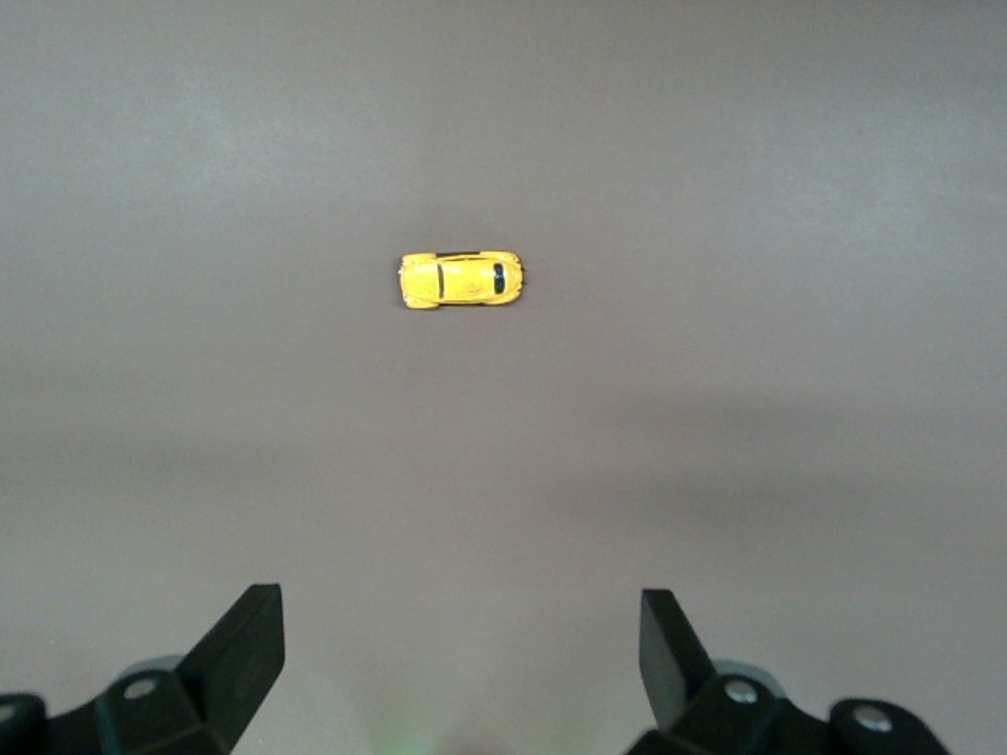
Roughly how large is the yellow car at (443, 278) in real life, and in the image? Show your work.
True size ≈ 10.7 cm
Edges: (400, 280), (523, 277)
Size in the image = √((523 - 400)² + (280 - 277)²) = 123 px
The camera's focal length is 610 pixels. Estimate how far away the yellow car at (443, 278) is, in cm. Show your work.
Depth = focal length × true size / size in the image = 610 × 10.7 / 123 = 53.1 cm
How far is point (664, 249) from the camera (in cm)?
55.0
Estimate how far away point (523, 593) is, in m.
0.616
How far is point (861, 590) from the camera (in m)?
0.618
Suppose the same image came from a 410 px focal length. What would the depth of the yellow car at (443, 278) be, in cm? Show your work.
Depth = focal length × true size / size in the image = 410 × 10.7 / 123 = 35.7 cm
